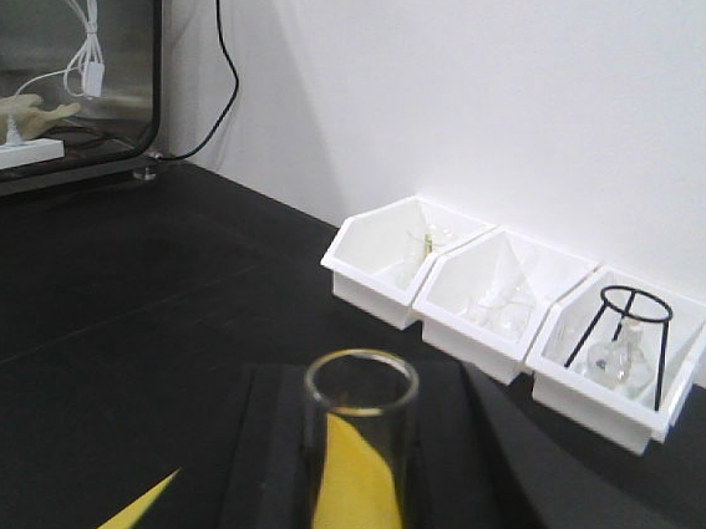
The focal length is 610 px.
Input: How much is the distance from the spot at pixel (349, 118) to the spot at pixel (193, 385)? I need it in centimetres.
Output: 57.1
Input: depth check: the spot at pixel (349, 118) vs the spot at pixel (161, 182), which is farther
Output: spot at pixel (161, 182)
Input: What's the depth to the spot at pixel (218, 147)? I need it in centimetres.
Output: 130.2
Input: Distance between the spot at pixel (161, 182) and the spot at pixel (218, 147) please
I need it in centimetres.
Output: 14.3
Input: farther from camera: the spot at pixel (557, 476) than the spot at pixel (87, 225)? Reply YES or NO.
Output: NO
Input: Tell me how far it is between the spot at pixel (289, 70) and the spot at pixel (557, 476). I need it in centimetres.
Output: 112.4
